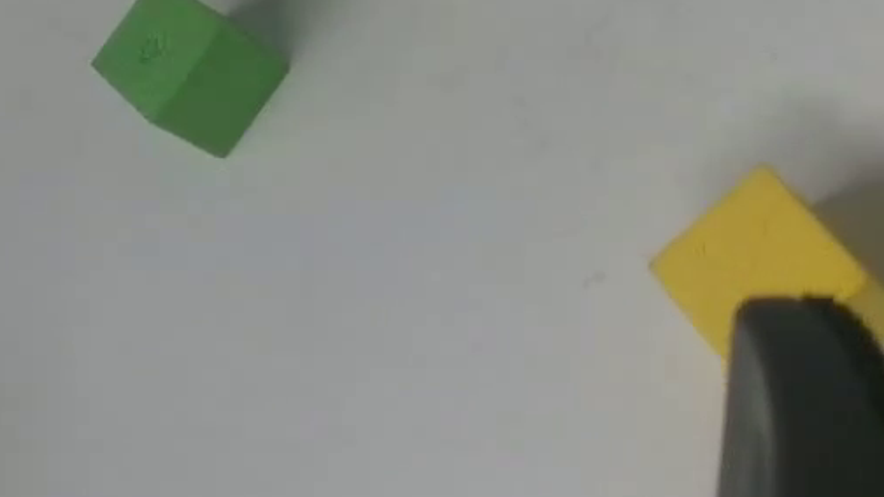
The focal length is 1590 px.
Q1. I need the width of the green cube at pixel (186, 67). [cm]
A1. Best guess: 4.7 cm.

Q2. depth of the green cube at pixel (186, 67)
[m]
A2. It's 0.444 m away.

